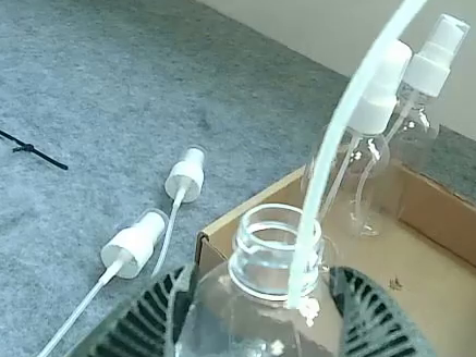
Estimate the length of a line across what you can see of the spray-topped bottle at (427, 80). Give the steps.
True size: about 8.6 cm
Edge pixels: (402, 164), (447, 15)
Apparent size = sqrt((447 - 402)^2 + (164 - 15)^2) = 156 px
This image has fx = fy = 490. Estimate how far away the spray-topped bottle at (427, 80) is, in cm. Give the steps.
Distance from the camera = focal length * true size / apparent size = 490 * 8.6 / 156 = 27.0 cm
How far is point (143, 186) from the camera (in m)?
0.325
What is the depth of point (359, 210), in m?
0.323
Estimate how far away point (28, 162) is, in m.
0.320
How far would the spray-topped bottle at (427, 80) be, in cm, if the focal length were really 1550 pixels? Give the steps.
Distance from the camera = focal length * true size / apparent size = 1550 * 8.6 / 156 = 85.4 cm
